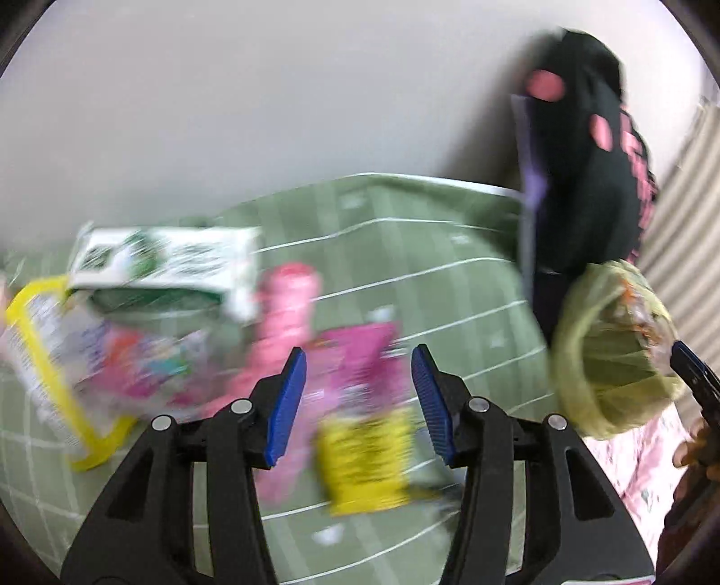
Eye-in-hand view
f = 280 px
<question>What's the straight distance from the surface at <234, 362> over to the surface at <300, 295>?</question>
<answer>That's roughly 2.6 inches.</answer>
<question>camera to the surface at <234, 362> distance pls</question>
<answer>Its depth is about 6.7 inches.</answer>
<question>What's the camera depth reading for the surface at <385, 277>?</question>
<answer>Close to 8.7 inches.</answer>
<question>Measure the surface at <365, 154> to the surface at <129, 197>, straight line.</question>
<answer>I'd say 8.0 inches.</answer>
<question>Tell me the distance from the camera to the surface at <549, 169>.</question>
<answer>Approximately 8.2 inches.</answer>
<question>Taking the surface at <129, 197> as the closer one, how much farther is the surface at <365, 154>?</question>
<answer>Approximately 2.6 inches.</answer>
